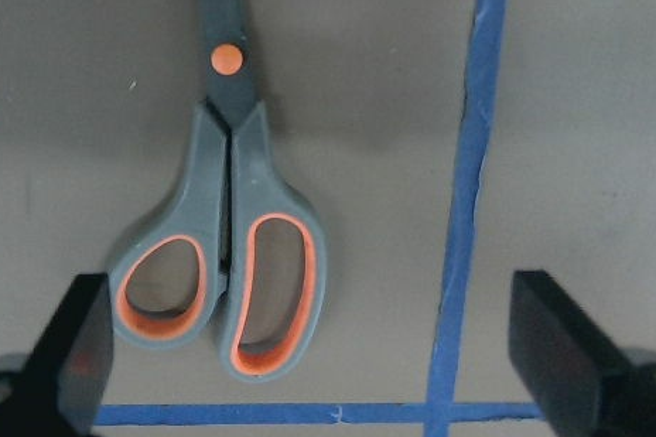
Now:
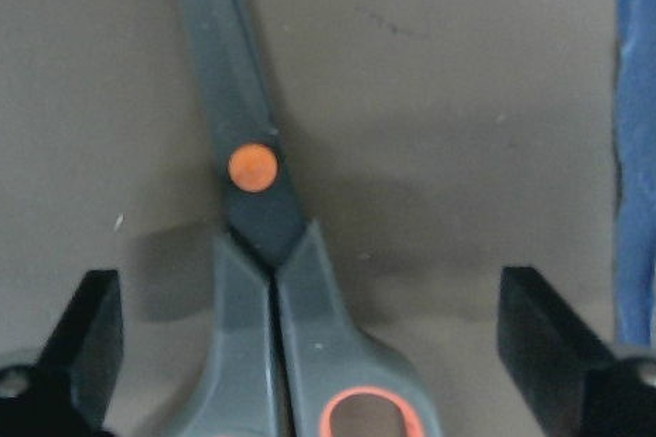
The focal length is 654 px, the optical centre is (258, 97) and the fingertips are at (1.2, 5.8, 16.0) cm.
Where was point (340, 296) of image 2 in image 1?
[272, 152]
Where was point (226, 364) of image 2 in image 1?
[192, 188]
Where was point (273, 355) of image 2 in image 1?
[224, 184]
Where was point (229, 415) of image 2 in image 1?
[189, 221]
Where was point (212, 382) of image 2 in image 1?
[181, 198]
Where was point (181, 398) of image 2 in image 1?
[157, 210]
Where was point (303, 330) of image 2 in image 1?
[245, 171]
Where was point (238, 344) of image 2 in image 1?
[201, 175]
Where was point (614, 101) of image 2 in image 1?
[468, 50]
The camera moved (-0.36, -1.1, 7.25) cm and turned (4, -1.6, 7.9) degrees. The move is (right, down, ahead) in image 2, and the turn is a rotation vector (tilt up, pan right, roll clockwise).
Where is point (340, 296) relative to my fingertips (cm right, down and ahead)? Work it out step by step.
Match in image 1: (272, 152)
Lens distortion: small
With the camera's turn undone = (272, 152) rotated by (-4, 1.6, -7.9) degrees = (301, 195)
Shift in y = 195 − 296 = -101 px
Pixels from centre = 195 − 97 = 98 px
Depth = (focal length × move down − pixels from centre × move ahead) ÷ shift = (654 × (-1.1) − 98 × 7.25) ÷ (-101) = (-719.4 − 710.5) ÷ (-101) = -1429.9 ÷ (-101) = 14.2 cm
Right of the camera = (x − centre x) × depth ÷ focal length = (340 − 258) × 14.2 ÷ 654 = 1.8 cm
Down from the camera = (y − centre y) × depth ÷ focal length = (296 − 97) × 14.2 ÷ 654 = 4.3 cm
Offset = (right, down, depth) − fingertips = (1.8, 4.3, 14.2) − (1.2, 5.8, 16.0) = (0.6, -1.5, -1.8) cm
If I closed now, would that point be between the fingertips? maybe
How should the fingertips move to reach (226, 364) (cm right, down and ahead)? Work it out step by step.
Match in image 1: (192, 188)
Lens distortion: small
With the camera's turn undone = (192, 188) rotated by (-4, 1.6, -7.9) degrees = (226, 242)
Shift in y = 242 − 364 = -122 px
Pixels from centre = 242 − 97 = 145 px
Depth = (focal length × move down − pixels from centre × move ahead) ÷ shift = (654 × (-1.1) − 145 × 7.25) ÷ (-122) = (-719.4 − 1051.25) ÷ (-122) = -1770.65 ÷ (-122) = 14.5 cm
Right of the camera = (x − centre x) × depth ÷ focal length = (226 − 258) × 14.5 ÷ 654 = -0.7 cm
Down from the camera = (y − centre y) × depth ÷ focal length = (364 − 97) × 14.5 ÷ 654 = 5.9 cm
Offset = (right, down, depth) − fingertips = (-0.7, 5.9, 14.5) − (1.2, 5.8, 16.0) = (-1.9, 0.1, -1.5) cm
If I closed now, would that point be between the fingertips? yes
